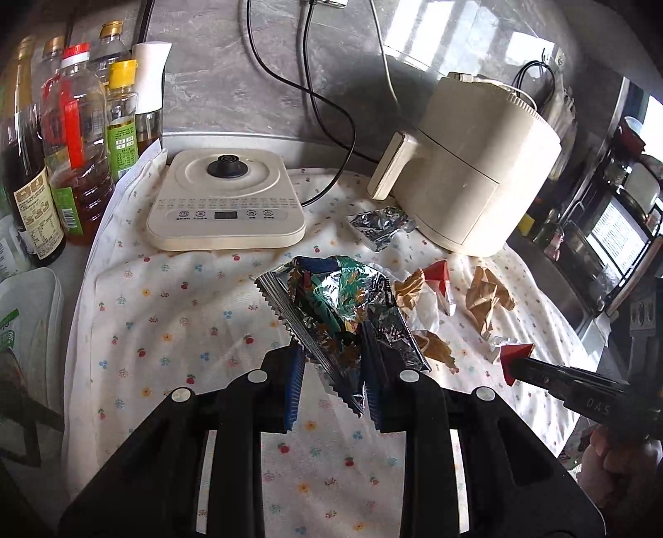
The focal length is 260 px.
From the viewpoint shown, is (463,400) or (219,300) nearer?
(463,400)

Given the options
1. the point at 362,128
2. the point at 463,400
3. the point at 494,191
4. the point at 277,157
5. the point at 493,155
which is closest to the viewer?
the point at 463,400

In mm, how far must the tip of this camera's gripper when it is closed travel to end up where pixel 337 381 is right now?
32

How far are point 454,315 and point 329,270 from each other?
0.709 ft

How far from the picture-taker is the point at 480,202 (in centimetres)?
29.5

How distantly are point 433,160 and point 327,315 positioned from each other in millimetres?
308

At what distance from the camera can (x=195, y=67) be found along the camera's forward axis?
251 mm

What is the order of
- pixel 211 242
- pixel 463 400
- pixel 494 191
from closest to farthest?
pixel 463 400, pixel 211 242, pixel 494 191

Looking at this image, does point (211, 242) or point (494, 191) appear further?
point (494, 191)

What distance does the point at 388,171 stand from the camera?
0.336 metres

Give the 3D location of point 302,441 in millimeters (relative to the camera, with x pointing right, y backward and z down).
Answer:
(-19, -141, 119)

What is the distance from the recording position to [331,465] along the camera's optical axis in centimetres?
13.2

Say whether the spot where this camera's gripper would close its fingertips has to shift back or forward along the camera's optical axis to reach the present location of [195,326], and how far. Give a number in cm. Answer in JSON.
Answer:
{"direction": "forward", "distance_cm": 4.6}

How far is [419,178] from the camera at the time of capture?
350 millimetres

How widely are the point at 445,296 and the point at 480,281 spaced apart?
0.163 feet

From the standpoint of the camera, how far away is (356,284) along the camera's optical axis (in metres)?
0.126

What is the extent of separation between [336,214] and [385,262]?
0.318 feet

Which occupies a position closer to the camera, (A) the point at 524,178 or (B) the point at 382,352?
(B) the point at 382,352

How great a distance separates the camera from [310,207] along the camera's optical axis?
335 millimetres

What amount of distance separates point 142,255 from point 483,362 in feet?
1.219

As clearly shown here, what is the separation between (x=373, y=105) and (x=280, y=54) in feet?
0.627

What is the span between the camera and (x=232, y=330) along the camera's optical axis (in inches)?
7.31

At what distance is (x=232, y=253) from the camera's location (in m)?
0.233

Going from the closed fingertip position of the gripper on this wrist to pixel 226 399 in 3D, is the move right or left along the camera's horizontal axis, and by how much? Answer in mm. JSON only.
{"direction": "left", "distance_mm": 31}

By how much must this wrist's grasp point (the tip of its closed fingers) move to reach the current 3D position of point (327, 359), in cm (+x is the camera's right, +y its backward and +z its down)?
(-0.1, 2.7, 0.5)

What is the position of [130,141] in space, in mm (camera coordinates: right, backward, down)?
(-245, -210, -151)

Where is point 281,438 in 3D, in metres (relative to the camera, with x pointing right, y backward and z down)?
(-0.033, -0.139, 0.116)
